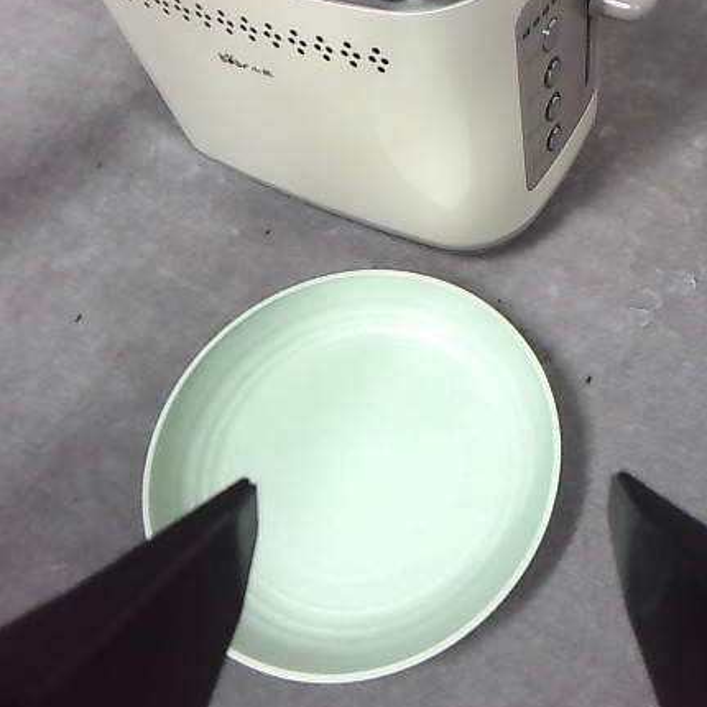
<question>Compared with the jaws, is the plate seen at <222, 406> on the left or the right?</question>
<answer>The answer is left.</answer>
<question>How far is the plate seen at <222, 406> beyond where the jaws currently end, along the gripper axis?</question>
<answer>9.3in in the pointing direction.</answer>
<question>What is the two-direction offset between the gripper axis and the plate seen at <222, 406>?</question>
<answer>Shift 4.3in left and 4.2in down.</answer>
